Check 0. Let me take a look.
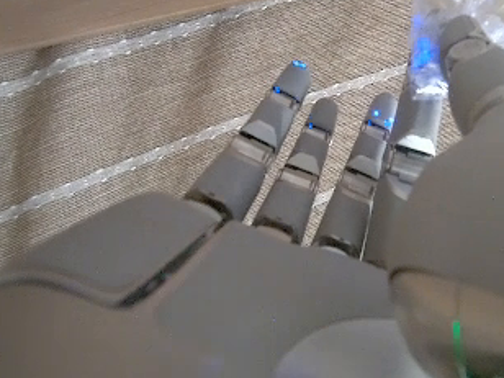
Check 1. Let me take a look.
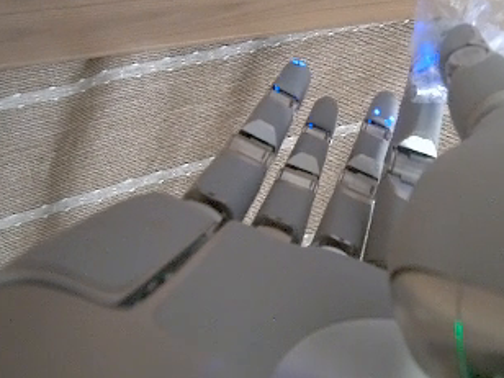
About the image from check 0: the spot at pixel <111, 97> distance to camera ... 436 millimetres
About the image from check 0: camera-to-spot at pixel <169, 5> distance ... 368 millimetres
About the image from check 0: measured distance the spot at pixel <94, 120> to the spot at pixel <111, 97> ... 28 millimetres
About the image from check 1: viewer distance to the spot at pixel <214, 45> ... 413 millimetres
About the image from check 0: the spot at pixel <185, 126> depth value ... 436 millimetres
